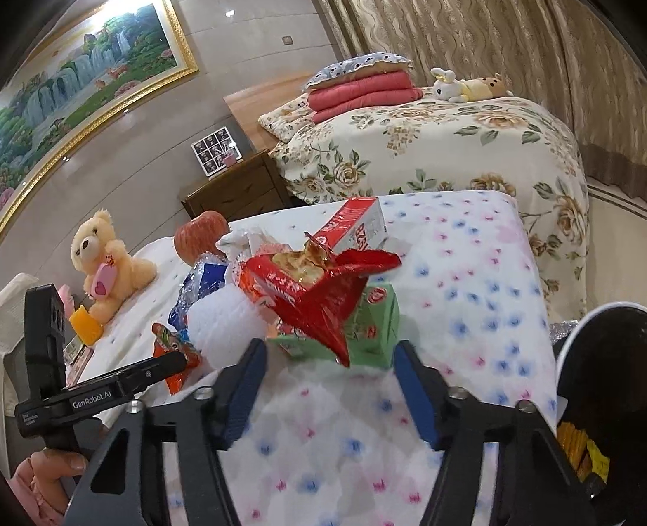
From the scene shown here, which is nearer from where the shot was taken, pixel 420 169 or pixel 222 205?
pixel 420 169

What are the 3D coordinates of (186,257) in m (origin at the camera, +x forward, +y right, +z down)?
(0.331, -0.199, -0.010)

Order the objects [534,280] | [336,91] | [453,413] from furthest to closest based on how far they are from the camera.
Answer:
[336,91]
[534,280]
[453,413]

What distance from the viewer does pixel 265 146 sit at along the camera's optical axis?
1.422m

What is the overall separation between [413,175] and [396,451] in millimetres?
836

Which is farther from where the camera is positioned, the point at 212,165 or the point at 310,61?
the point at 310,61

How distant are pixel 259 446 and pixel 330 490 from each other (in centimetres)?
5.8

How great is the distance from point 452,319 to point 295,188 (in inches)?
51.23

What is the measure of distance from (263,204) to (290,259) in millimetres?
1305

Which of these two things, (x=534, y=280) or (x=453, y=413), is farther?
(x=534, y=280)

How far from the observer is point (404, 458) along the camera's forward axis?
0.333 ft

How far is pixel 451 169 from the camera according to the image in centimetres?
67.2

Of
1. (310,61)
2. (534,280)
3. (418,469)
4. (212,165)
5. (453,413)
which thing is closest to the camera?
(453,413)

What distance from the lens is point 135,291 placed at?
43.6 centimetres

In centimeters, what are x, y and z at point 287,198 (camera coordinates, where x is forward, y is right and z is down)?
(144.1, -20.8, -37.8)

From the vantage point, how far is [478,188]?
2.043 ft

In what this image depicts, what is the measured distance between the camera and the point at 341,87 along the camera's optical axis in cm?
107.7

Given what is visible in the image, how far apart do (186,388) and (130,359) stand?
157 millimetres

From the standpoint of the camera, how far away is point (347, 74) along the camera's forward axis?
1.025m

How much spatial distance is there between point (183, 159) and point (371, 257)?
165.2 cm

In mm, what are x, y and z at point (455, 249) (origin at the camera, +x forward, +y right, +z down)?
(210, 121, -14)

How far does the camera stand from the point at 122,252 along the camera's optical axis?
40.2 centimetres

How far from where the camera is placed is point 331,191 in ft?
3.784
